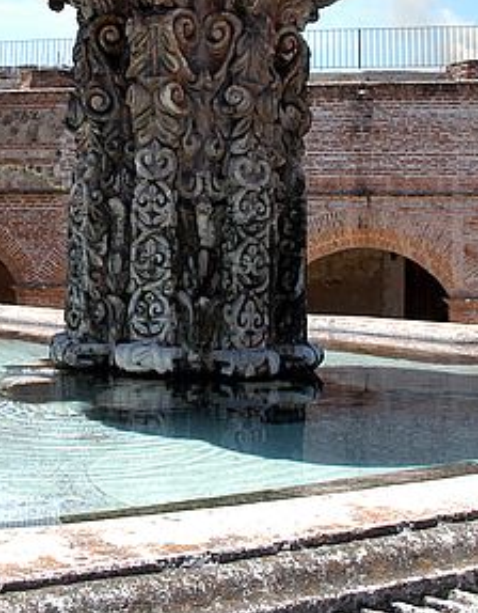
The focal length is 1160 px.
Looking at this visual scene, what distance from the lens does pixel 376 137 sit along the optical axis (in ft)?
51.8

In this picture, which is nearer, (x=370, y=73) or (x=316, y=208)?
(x=316, y=208)

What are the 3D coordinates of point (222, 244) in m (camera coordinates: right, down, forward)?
(-0.06, -0.25, 4.68)

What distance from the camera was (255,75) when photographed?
4638 mm

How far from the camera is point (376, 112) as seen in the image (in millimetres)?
15801

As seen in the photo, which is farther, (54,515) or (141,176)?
(141,176)

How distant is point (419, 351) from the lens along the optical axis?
6.76 metres

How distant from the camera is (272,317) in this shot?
4.91 metres

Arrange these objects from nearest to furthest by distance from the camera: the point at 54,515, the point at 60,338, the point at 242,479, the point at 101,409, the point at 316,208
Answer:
1. the point at 54,515
2. the point at 242,479
3. the point at 101,409
4. the point at 60,338
5. the point at 316,208

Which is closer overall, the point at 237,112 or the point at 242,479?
the point at 242,479

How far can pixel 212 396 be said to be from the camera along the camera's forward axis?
4539mm

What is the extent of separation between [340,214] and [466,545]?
13.9 metres

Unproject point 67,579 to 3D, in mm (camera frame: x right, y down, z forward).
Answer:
(-257, 405, 1777)

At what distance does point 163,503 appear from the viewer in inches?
106

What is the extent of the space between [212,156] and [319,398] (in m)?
1.05

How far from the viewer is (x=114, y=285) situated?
4832 millimetres

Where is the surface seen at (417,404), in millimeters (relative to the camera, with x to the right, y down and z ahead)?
(701, 381, 4691)

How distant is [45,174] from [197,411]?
1272 centimetres

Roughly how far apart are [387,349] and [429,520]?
184 inches

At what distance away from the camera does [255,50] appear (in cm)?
463

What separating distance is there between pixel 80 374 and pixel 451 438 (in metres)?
1.76

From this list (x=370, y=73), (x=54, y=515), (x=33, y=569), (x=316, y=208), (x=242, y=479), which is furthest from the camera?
(x=370, y=73)

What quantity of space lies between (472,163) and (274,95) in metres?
11.2
